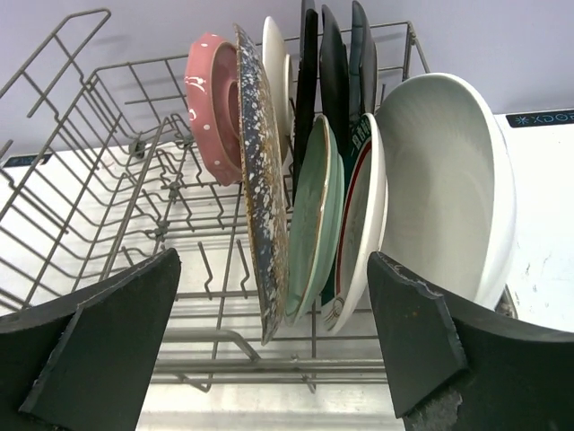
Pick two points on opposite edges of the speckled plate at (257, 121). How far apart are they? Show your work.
Physical span ≈ 19.8 cm
Edge pixels: (250, 38), (276, 330)
Span in pixels = √((276 - 250)² + (330 - 38)²) = 293 px
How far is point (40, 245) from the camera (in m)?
0.572
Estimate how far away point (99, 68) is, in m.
0.559
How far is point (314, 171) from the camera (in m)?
0.353
